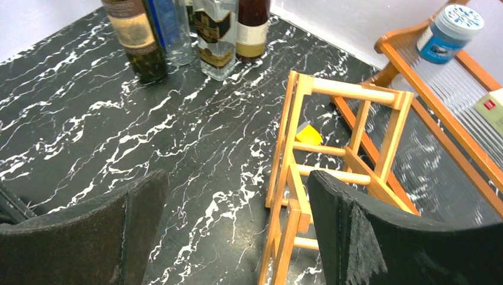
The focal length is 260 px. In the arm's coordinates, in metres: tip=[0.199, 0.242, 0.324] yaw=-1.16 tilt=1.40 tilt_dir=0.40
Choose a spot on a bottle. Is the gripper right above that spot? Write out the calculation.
Bottle: at (126, 11)
Going straight down, the gripper lands at: (236, 252)
Error right in the image ≈ -0.188 m
Error up in the image ≈ 0.342 m
Image right, in the arm's axes = (cos(yaw), sin(yaw)) = (cos(-1.16), sin(-1.16)) = (0.399, -0.917)
Image up, in the arm's axes = (-sin(yaw), cos(yaw)) = (0.917, 0.399)
Move = error right × image right + error up × image up = -0.188 × (0.399, -0.917) + 0.342 × (0.917, 0.399) = (0.239, 0.309) m
New position = tip + move = (0.199, 0.242) + (0.239, 0.309) = (0.438, 0.551) m
Distance to move = √(0.239² + 0.309²) = 0.391 m
Lined up (within 0.02 m)? 0.391 ≥ 0.02, so no
